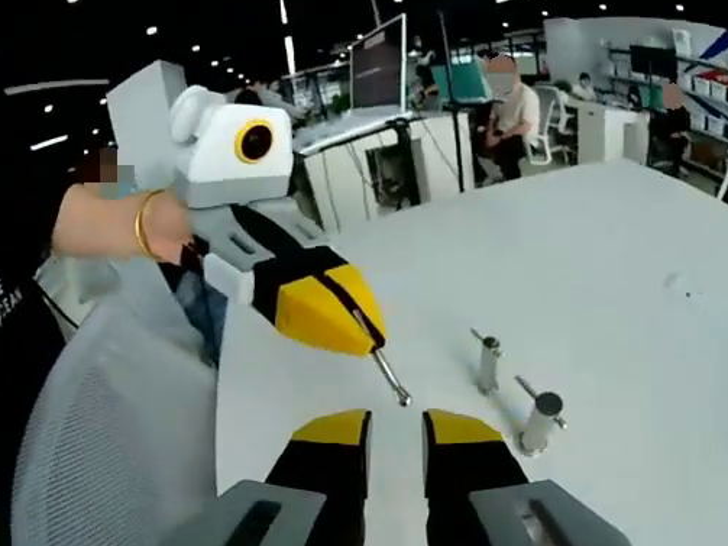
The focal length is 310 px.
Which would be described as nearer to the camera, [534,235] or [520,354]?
[520,354]

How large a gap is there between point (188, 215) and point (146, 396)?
0.24 meters

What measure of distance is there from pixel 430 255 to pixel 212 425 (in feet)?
1.22

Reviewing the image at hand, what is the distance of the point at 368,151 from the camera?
1.97 m

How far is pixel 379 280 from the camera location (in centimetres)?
42.1

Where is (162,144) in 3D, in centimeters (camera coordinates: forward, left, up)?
(289.7, 244.7, 155.0)

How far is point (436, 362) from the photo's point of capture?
0.28 meters

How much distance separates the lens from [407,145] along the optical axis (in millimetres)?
840

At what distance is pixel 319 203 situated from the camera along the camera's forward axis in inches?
80.38

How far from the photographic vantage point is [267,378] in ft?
1.02

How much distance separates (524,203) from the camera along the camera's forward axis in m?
0.53

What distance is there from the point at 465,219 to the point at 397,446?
0.41 metres

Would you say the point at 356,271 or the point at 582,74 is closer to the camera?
the point at 356,271

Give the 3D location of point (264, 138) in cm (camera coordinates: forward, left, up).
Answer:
(16.7, 6.1, 8.1)

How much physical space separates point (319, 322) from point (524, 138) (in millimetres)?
2387

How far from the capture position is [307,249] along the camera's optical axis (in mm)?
176

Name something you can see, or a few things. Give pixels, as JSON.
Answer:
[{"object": "thin cotter pin", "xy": [392, 380]}]

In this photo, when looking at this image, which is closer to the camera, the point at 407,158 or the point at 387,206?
the point at 407,158
